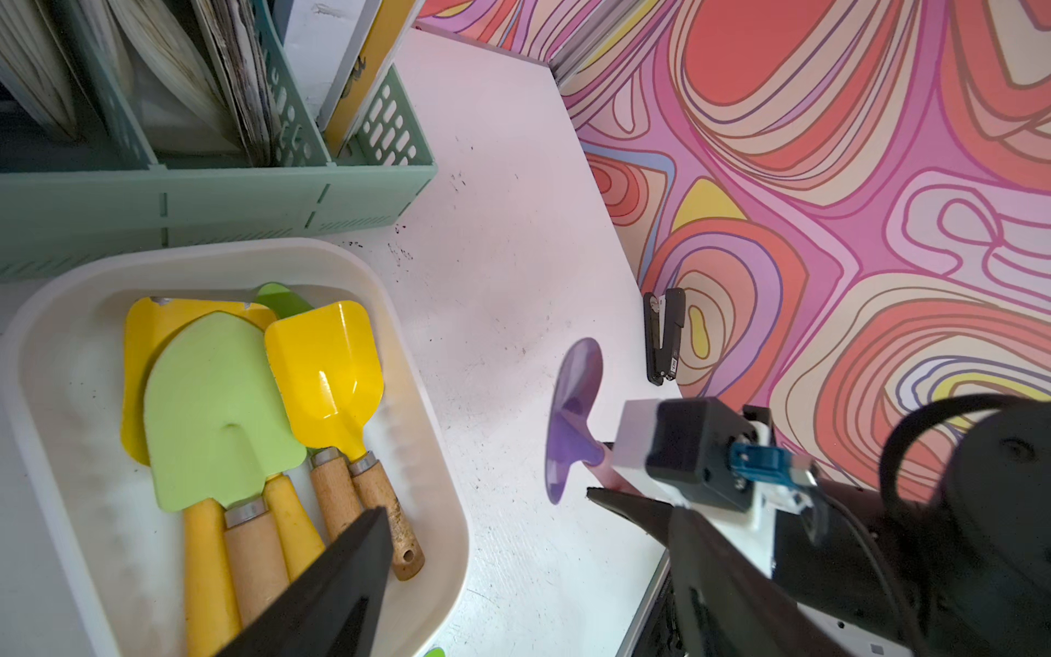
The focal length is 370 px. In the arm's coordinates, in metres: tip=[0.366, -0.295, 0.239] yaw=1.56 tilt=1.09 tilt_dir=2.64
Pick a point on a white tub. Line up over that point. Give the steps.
White tub: at (118, 539)
Going straight down, the gripper lands at: (313, 513)
Error right in the picture ≈ -0.086 m
Error up in the picture ≈ -0.010 m
Picture right, in the arm's axes = (cos(yaw), sin(yaw)) = (cos(1.56), sin(1.56)) = (0.011, 1.000)
Picture up, in the arm's axes = (-sin(yaw), cos(yaw)) = (-1.000, 0.011)
Move = error right × picture right + error up × picture up = -0.086 × (0.011, 1.000) + (-0.010) × (-1.000, 0.011) = (0.009, -0.086) m
Goal = tip + move = (0.366, -0.295) + (0.009, -0.086) = (0.375, -0.381) m
Distance to move = √(0.009² + (-0.086)²) = 0.086 m
Lined up to begin with (within 0.02 m)? 0.086 ≥ 0.02, so no
